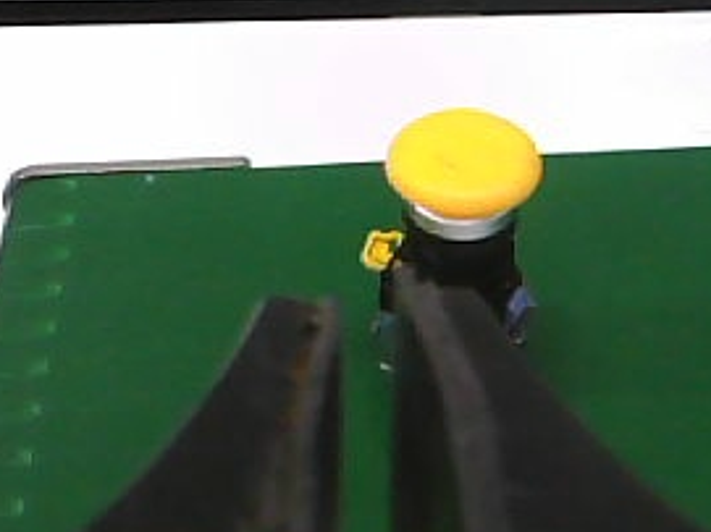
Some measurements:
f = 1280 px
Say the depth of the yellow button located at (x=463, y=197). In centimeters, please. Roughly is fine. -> The depth of the yellow button located at (x=463, y=197) is 32cm.
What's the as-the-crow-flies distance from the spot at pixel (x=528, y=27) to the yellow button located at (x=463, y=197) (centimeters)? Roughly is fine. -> Measured point to point, the spot at pixel (x=528, y=27) and the yellow button located at (x=463, y=197) are 30cm apart.
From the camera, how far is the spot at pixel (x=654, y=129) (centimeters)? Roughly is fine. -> The spot at pixel (x=654, y=129) appears at a camera distance of 54cm.
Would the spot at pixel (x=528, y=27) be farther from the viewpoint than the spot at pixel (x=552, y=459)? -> yep
